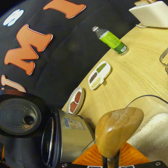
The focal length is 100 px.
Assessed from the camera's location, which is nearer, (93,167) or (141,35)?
(93,167)

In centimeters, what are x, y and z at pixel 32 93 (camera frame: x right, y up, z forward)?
(-44.2, -7.4, 75.7)

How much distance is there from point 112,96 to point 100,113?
8.2 cm

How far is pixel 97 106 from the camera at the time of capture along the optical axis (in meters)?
0.391

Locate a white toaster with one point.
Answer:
[155,13]

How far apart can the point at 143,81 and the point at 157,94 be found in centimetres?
7.0

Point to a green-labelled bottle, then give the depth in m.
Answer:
(112, 41), 0.364 m

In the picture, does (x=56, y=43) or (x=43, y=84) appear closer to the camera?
(x=56, y=43)

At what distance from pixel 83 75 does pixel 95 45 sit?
0.856 ft

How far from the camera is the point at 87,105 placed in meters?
0.469

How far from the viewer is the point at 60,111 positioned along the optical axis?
28.2 centimetres

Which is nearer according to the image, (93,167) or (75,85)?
(93,167)

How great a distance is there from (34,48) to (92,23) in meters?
0.400

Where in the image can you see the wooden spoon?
(118, 130)

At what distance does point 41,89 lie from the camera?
757 mm

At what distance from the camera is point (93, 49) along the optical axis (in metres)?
0.620

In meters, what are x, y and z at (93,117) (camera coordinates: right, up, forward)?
(0.035, -0.148, 0.371)

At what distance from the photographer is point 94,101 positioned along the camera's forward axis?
0.426 metres

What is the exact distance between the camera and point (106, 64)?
0.479 metres

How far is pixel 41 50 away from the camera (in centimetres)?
58.8

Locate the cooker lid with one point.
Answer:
(16, 113)
